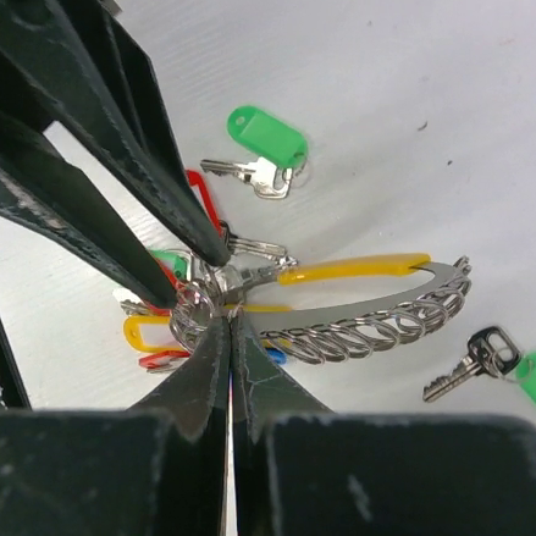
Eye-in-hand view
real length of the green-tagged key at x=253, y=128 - 2.0 inches.
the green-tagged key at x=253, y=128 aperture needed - 0.9 inches.
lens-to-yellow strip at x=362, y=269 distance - 9.9 inches.
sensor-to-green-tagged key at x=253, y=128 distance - 10.4 inches.
